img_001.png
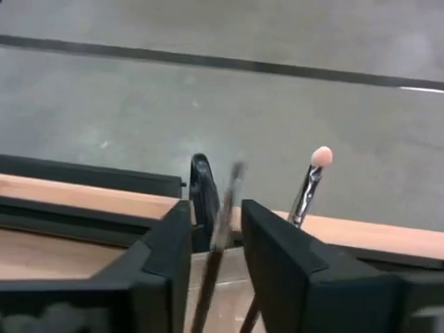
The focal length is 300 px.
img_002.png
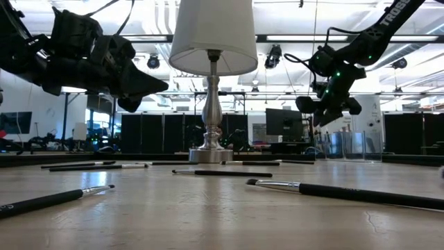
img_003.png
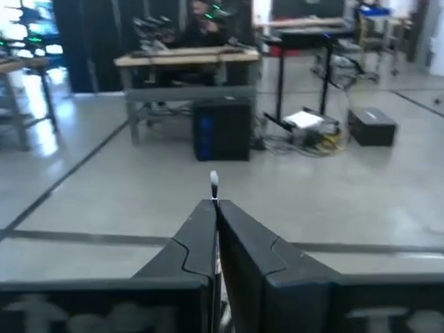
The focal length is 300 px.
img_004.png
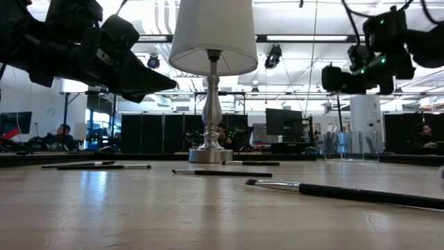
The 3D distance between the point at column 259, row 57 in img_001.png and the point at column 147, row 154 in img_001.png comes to 77 centimeters.
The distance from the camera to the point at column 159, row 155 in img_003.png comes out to 267 centimeters.
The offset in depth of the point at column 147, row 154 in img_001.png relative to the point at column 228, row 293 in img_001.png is 102 centimeters.
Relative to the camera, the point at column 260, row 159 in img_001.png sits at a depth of 123 centimeters.
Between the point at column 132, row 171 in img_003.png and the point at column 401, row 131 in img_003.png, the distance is 262 centimeters.
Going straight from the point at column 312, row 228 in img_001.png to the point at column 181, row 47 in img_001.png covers 146 centimeters.
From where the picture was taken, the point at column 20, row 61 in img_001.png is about 137 centimeters away.
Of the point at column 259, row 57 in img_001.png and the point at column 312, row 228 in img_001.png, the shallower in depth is the point at column 312, row 228 in img_001.png.
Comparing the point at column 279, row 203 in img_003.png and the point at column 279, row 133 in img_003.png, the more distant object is the point at column 279, row 133 in img_003.png.
